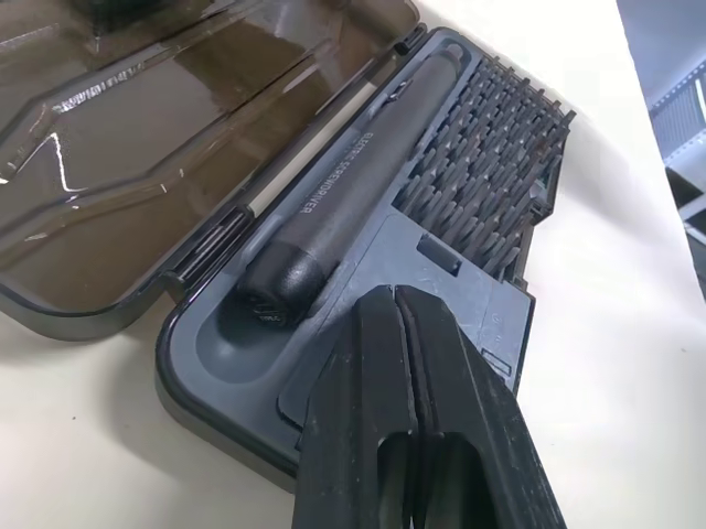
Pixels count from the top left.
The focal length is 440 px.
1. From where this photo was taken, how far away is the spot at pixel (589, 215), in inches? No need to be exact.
8
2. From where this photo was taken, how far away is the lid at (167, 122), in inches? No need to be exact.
5
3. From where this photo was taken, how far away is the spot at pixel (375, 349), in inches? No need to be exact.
3
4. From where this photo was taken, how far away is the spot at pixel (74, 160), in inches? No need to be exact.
4
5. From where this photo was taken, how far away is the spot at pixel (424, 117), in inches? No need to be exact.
6
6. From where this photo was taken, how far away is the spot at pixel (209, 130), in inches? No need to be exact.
5
